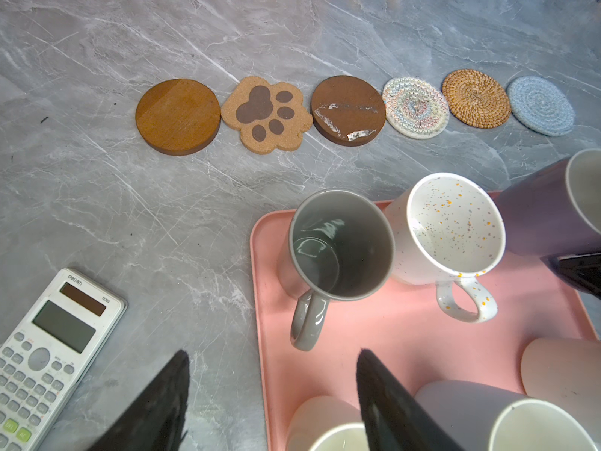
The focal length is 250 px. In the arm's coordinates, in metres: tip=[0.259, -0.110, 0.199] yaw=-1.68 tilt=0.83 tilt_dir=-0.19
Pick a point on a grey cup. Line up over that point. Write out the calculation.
Grey cup: pixel (337, 252)
Going straight down, the gripper lands at: (256, 339)
Error right in the image: about 0.090 m
Error up in the image: about 0.084 m
Image right, in the arm's axes = (cos(yaw), sin(yaw)) = (cos(-1.68), sin(-1.68)) = (-0.109, -0.994)
Image up, in the arm's axes = (-sin(yaw), cos(yaw)) = (0.994, -0.109)
Move = error right * image right + error up * image up = 0.090 * (-0.109, -0.994) + 0.084 * (0.994, -0.109) = (0.074, -0.099) m
Goal = tip + move = (0.259, -0.110) + (0.074, -0.099) = (0.333, -0.209) m
Distance to move = sqrt(0.074^2 + (-0.099)^2) = 0.124 m
Lined up to begin with (within 0.02 m)? 0.124 >= 0.02, so no
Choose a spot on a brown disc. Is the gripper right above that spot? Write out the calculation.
Brown disc: pixel (179, 107)
Going straight down, the gripper lands at: (256, 339)
Error right in the image: about -0.107 m
Error up in the image: about 0.269 m
Image right, in the arm's axes = (cos(yaw), sin(yaw)) = (cos(-1.68), sin(-1.68)) = (-0.109, -0.994)
Image up, in the arm's axes = (-sin(yaw), cos(yaw)) = (0.994, -0.109)
Move = error right * image right + error up * image up = -0.107 * (-0.109, -0.994) + 0.269 * (0.994, -0.109) = (0.279, 0.077) m
Goal = tip + move = (0.259, -0.110) + (0.279, 0.077) = (0.538, -0.033) m
Distance to move = sqrt(0.279^2 + 0.077^2) = 0.289 m
Lined up (within 0.02 m)? 0.289 >= 0.02, so no
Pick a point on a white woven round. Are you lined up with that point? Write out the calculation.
White woven round: pixel (417, 105)
Going straight down, the gripper lands at: (256, 339)
Error right in the image: about 0.235 m
Error up in the image: about 0.296 m
Image right, in the arm's axes = (cos(yaw), sin(yaw)) = (cos(-1.68), sin(-1.68)) = (-0.109, -0.994)
Image up, in the arm's axes = (-sin(yaw), cos(yaw)) = (0.994, -0.109)
Move = error right * image right + error up * image up = 0.235 * (-0.109, -0.994) + 0.296 * (0.994, -0.109) = (0.269, -0.266) m
Goal = tip + move = (0.259, -0.110) + (0.269, -0.266) = (0.528, -0.376) m
Distance to move = sqrt(0.269^2 + (-0.266)^2) = 0.378 m
Lined up (within 0.02 m)? 0.378 >= 0.02, so no
